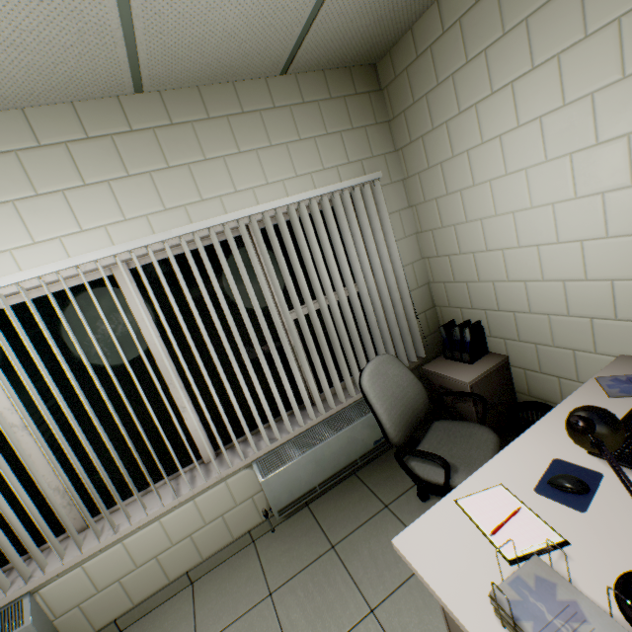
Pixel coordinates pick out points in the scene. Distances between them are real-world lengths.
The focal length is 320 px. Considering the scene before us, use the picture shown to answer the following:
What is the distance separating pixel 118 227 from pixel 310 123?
1.61m

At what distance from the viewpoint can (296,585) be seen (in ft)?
6.97

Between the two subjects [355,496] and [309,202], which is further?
[355,496]

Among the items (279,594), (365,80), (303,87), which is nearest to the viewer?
(279,594)

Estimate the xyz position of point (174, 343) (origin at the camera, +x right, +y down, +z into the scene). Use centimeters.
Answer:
(-93, 18, 208)

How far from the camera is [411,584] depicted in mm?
1912

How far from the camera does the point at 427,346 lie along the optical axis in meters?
3.17

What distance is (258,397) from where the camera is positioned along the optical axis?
2.68 meters

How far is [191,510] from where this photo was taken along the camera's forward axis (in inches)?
92.7

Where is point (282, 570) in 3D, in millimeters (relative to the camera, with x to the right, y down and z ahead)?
(-236, 1814, 2254)

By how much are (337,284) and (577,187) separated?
1.60m

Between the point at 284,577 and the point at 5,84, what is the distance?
331 cm

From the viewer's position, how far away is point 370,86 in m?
2.66

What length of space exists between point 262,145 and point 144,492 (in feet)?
8.94

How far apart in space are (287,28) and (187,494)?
120 inches

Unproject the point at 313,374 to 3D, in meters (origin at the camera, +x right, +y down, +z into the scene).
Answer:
(-0.02, 0.52, 2.82)

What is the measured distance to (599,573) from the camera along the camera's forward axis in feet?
3.23

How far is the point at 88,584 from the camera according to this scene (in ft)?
6.96

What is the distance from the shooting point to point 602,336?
6.48ft

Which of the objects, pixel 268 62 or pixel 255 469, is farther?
pixel 255 469

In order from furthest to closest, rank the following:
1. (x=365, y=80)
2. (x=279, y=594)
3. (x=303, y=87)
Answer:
(x=365, y=80) > (x=303, y=87) > (x=279, y=594)

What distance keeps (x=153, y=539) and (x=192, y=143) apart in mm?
2796
